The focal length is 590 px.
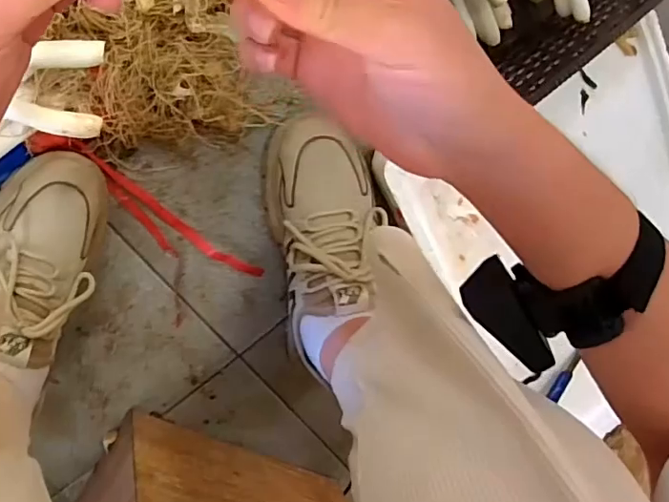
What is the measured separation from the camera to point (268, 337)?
0.64 metres

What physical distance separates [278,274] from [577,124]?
41.4cm

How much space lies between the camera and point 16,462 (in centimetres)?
30.0

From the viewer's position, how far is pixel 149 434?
0.57 m

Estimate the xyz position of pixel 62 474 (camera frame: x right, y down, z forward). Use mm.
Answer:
(-317, 272, 617)

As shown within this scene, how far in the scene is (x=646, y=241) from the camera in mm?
264

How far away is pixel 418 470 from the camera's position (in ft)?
1.05

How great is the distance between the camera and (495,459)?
28.0cm

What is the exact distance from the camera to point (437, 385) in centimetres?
34.5

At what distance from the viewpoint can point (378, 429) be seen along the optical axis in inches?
14.65

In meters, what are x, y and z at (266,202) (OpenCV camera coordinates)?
(-0.066, -0.047, 0.573)

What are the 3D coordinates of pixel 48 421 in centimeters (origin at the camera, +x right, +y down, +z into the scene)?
(-32.3, 19.7, 59.7)

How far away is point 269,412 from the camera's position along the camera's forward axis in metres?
0.67
